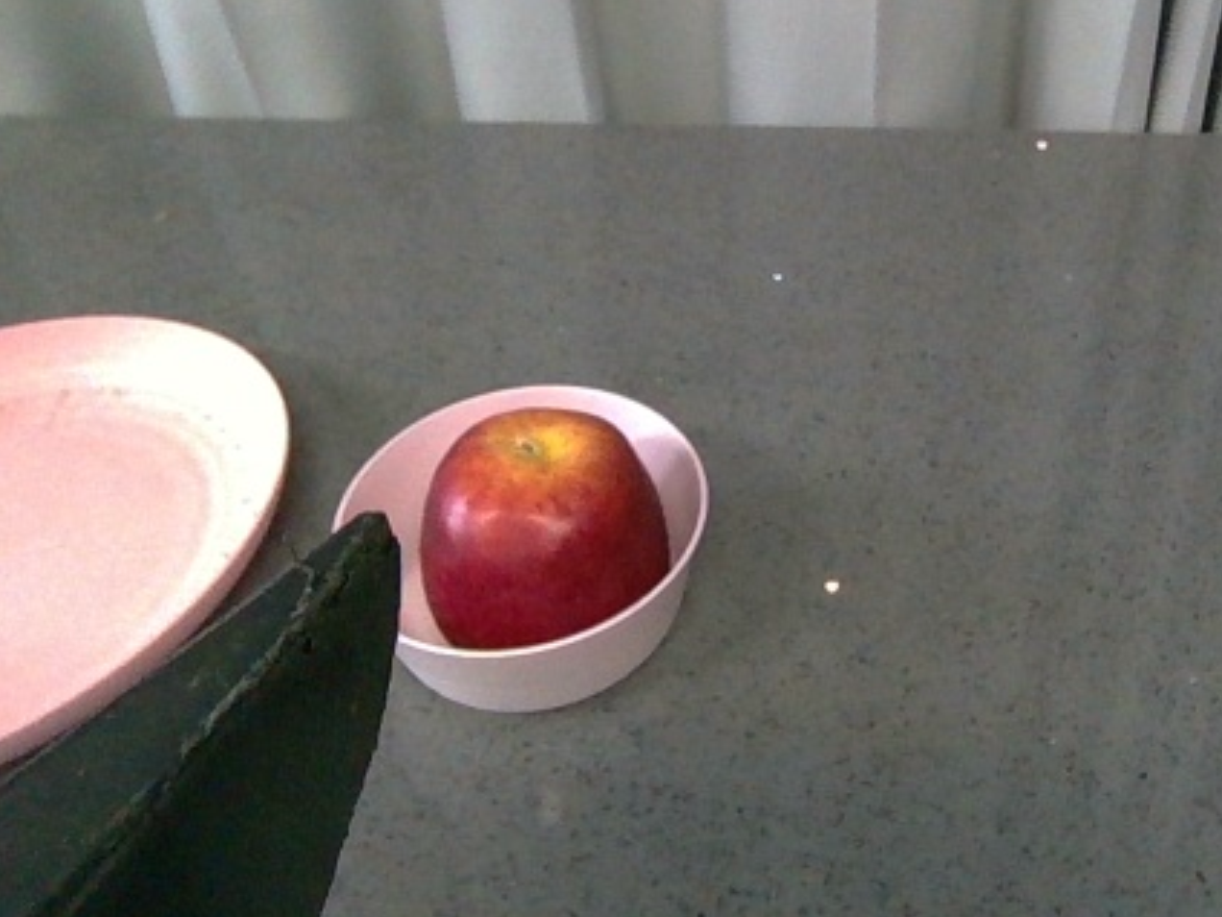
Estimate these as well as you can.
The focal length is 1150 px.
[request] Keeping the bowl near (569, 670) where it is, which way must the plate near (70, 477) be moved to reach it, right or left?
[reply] right
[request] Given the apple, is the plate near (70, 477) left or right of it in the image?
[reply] left
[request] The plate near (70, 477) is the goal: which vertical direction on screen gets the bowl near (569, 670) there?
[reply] up
